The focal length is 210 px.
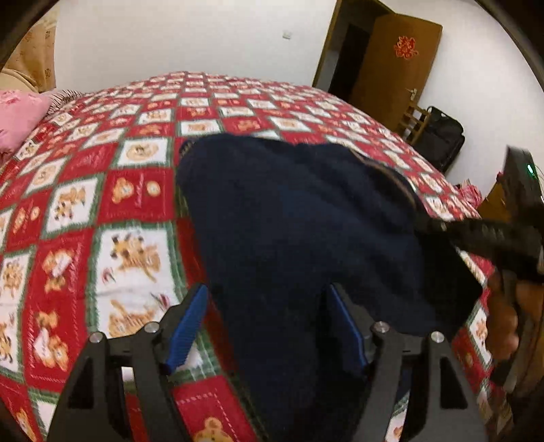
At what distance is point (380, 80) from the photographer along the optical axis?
1727mm

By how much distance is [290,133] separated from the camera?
14.88 inches

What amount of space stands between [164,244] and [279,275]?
4.55 inches

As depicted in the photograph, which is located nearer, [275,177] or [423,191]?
[275,177]

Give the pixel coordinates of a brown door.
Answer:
(401, 68)

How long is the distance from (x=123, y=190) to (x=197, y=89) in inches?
23.41

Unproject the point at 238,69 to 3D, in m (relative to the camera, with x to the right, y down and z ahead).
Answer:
(-0.256, -1.501, 1.477)

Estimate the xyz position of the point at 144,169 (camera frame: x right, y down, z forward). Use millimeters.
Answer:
(-160, -82, 232)

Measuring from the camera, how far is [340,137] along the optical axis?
0.426 meters

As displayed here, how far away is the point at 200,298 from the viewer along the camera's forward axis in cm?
10.0

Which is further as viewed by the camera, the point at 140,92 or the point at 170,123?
the point at 140,92

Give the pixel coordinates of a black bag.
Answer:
[442,143]

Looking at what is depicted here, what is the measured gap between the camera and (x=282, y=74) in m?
1.666

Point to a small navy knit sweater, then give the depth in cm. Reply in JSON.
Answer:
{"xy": [299, 221], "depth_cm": 14.0}

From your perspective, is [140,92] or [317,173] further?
[140,92]

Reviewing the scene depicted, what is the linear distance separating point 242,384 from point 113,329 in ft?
0.331

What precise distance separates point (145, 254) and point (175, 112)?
389mm

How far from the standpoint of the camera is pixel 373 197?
17.9 centimetres

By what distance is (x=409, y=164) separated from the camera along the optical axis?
47.2 cm

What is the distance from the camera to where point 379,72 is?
5.568 ft

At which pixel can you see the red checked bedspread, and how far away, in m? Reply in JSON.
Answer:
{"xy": [136, 190], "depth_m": 0.206}
